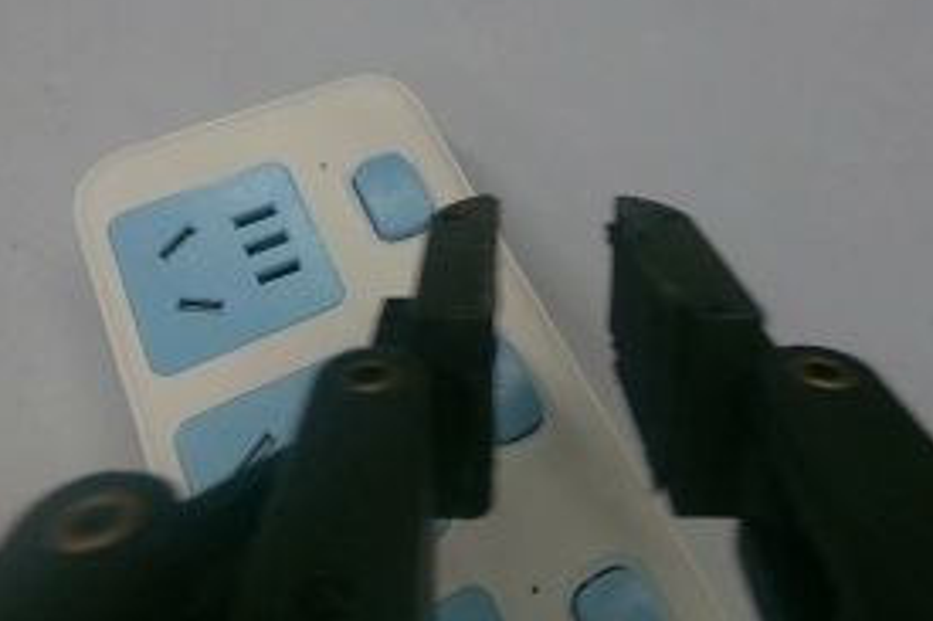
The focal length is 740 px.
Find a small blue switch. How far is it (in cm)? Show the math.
Location: (388, 188)
Edges: (368, 209), (420, 183)
Apparent size = √((420 − 368)² + (209 − 183)²) = 58 px
Real size ≈ 1.1 cm
Depth = focal length × real size ÷ apparent size = 740 × 1.1 ÷ 58 = 14.0 cm
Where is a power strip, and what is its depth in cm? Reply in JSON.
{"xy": [249, 218], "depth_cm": 13.7}
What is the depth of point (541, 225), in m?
0.177
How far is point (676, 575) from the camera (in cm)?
11.2
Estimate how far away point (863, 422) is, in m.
0.065
